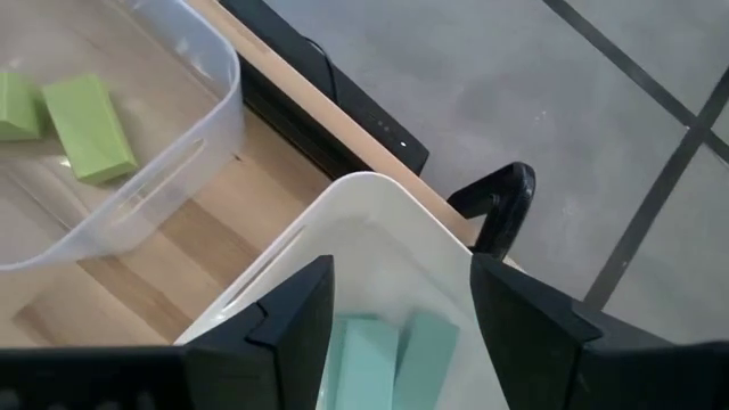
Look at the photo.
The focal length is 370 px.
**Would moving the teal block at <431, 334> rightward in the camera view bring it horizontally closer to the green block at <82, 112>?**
No.

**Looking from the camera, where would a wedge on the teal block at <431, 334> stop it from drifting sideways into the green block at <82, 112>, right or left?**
Left.

